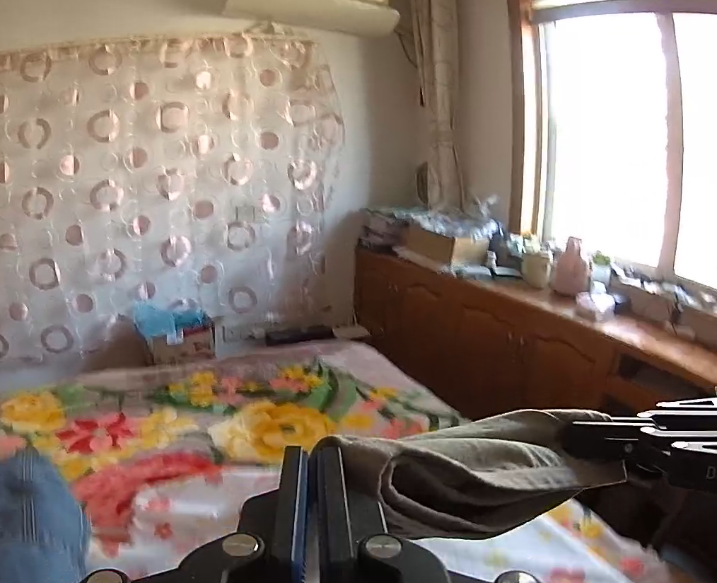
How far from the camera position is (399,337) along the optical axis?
215.4 cm

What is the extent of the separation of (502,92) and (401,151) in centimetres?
69.1

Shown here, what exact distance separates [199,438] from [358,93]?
190.8 cm

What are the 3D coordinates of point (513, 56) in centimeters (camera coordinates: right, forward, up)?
(75.4, 179.7, 114.1)

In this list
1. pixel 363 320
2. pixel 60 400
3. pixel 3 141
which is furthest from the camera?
pixel 363 320

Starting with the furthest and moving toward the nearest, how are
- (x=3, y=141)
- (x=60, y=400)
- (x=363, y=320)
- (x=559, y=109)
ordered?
(x=363, y=320) → (x=559, y=109) → (x=3, y=141) → (x=60, y=400)

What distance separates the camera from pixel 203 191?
1.89 m

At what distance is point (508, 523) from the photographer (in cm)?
13.5

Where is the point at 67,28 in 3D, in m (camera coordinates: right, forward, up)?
(-1.218, 1.372, 1.249)

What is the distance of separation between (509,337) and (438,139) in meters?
1.07

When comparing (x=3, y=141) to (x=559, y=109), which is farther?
(x=559, y=109)

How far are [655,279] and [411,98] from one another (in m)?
1.59

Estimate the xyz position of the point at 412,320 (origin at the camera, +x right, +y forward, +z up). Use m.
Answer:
(0.256, 2.063, -0.135)

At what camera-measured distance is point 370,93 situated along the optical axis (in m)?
2.21

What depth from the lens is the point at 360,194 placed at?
2.32m

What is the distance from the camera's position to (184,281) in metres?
1.92

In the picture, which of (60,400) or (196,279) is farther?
(196,279)

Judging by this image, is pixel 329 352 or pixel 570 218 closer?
pixel 329 352

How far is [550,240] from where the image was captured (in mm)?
1885

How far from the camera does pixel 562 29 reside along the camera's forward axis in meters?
1.65

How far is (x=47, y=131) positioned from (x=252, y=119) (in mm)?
940

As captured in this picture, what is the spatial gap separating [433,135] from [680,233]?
49.68 inches

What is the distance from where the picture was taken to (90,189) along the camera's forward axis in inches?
62.86
